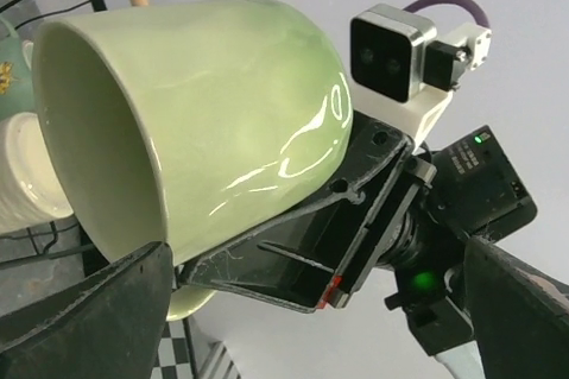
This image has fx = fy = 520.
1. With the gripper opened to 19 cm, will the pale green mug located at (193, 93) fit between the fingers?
yes
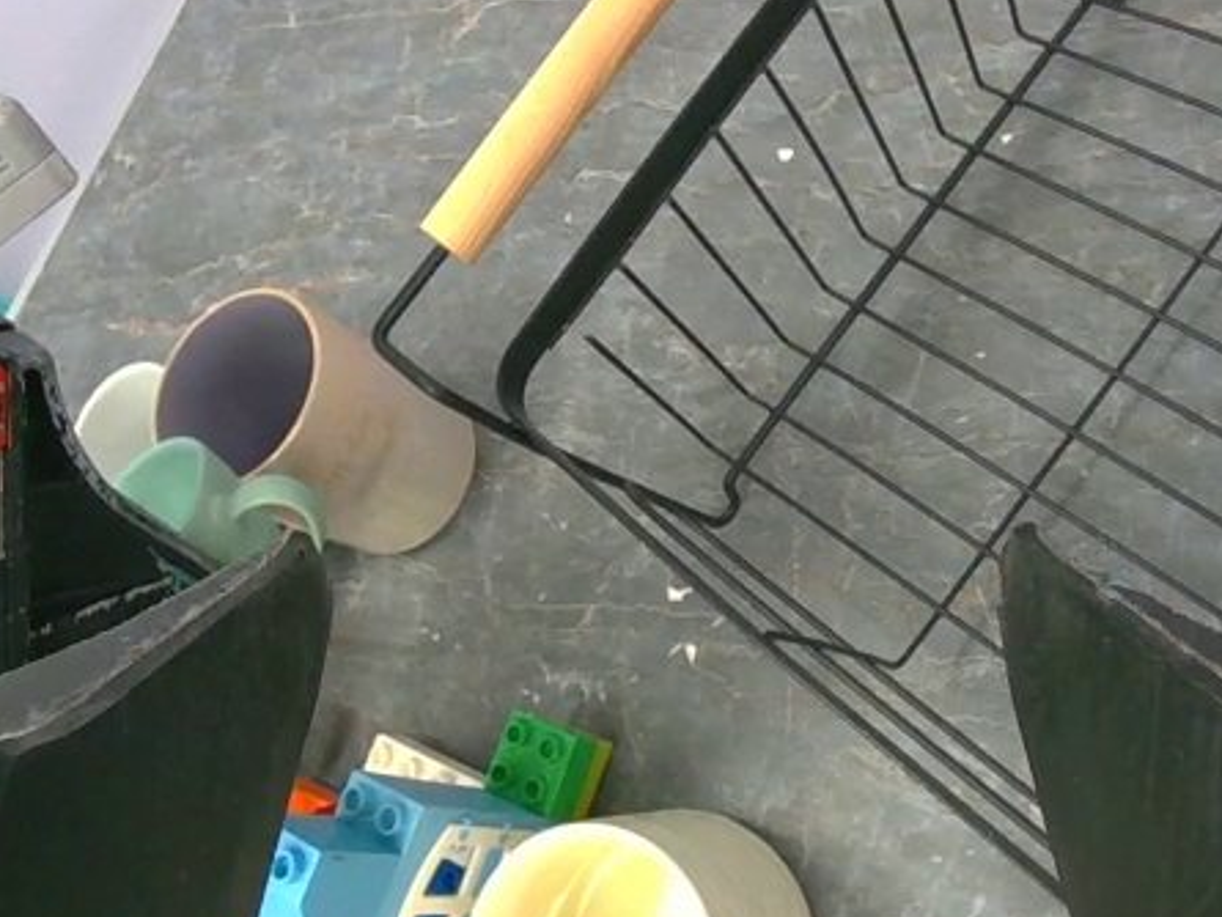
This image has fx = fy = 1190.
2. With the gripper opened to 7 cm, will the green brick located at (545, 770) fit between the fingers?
yes
